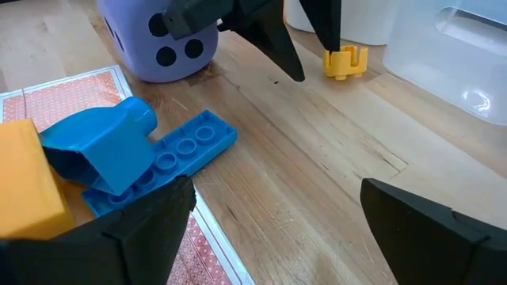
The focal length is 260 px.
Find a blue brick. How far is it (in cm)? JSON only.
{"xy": [192, 145], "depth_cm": 17.4}
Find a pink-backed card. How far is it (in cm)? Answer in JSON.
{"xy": [208, 265], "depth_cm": 11.8}
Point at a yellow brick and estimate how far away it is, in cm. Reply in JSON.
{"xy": [36, 216], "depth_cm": 11.8}
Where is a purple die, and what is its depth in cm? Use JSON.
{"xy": [162, 59], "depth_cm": 21.1}
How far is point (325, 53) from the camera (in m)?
0.229
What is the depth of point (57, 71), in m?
0.243
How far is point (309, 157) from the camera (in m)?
0.183
